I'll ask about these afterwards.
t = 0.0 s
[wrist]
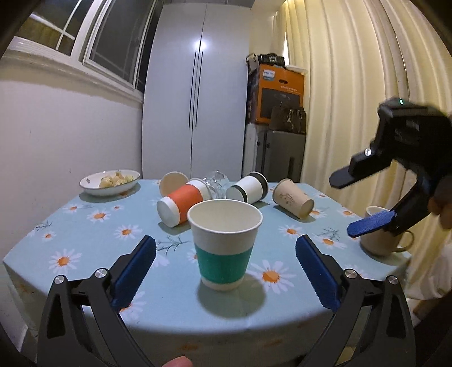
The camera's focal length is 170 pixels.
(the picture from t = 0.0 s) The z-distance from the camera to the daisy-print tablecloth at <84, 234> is 230 mm.
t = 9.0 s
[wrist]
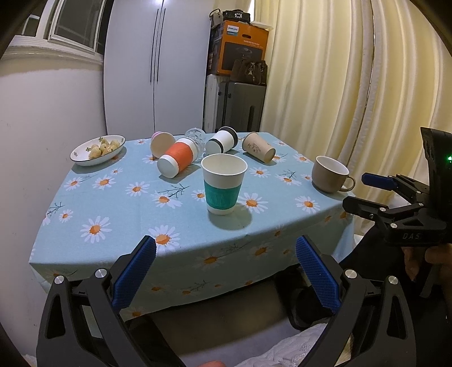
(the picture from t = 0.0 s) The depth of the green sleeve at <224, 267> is 158 mm.
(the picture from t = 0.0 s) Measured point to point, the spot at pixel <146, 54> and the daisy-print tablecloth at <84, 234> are 1840 mm apart.
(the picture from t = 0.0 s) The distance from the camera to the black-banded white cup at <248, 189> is 392 mm.
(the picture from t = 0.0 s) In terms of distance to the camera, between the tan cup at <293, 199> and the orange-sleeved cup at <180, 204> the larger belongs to the tan cup.
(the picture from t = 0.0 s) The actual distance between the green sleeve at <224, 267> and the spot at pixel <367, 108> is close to 1082 mm.
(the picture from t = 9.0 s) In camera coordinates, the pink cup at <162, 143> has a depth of 444 mm.
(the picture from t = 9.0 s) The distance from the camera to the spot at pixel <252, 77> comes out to 1162 mm.
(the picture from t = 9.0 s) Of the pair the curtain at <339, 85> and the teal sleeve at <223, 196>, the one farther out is the curtain.
